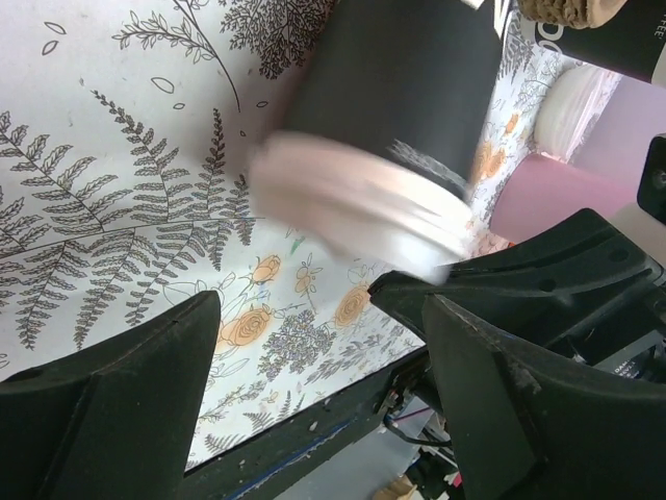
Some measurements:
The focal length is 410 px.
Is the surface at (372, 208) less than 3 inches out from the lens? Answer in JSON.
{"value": false}

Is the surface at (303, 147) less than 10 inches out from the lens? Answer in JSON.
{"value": true}

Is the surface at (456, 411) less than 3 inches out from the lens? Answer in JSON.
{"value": false}

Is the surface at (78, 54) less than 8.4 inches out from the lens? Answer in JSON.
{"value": true}

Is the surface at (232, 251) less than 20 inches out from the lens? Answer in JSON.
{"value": true}

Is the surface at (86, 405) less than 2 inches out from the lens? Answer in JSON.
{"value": false}

